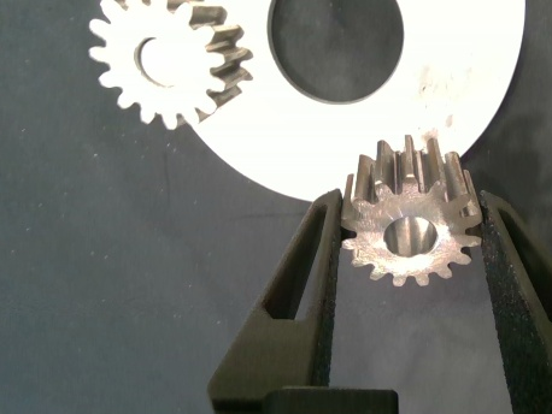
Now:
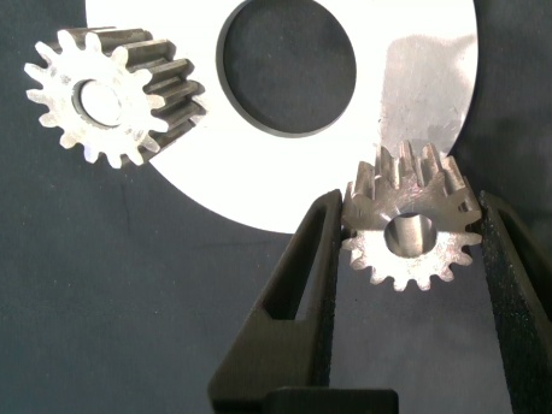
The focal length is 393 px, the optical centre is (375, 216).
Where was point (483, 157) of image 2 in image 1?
[522, 128]
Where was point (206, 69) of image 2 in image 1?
[256, 34]
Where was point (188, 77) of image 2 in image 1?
[237, 43]
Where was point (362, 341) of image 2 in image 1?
[392, 316]
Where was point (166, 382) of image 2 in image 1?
[196, 357]
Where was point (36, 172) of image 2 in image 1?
[81, 141]
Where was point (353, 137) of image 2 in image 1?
[397, 106]
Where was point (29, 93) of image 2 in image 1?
[92, 51]
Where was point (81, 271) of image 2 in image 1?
[118, 242]
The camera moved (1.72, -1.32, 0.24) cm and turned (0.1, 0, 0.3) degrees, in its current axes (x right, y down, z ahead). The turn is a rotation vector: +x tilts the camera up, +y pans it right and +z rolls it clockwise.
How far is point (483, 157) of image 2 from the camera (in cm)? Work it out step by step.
Same point in image 1: (522, 128)
Lens distortion: small
With the camera's turn undone = (522, 128) rotated by (-0.1, 0, -0.3) degrees = (521, 128)
Shift in x = 521 - 483 = 38 px
Pixels from centre = 521 - 375 = 146 px
Depth = (focal length * move right - pixels from centre * move ahead) / shift = (393 * 1.72 - 146 * 0.24) / 38 = (675.96 - 35.04) / 38 = 640.92 / 38 = 16.9 cm
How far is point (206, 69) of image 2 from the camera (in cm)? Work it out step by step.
Same point in image 1: (256, 34)
Lens distortion: small
With the camera's turn undone = (256, 34) rotated by (-0.1, 0, -0.3) degrees = (255, 35)
Shift in x = 255 - 206 = 49 px
Pixels from centre = 255 - 375 = -120 px
Depth = (focal length * move right - pixels from centre * move ahead) / shift = (393 * 1.72 - (-120) * 0.24) / 49 = (675.96 - (-28.8)) / 49 = 704.76 / 49 = 14.4 cm
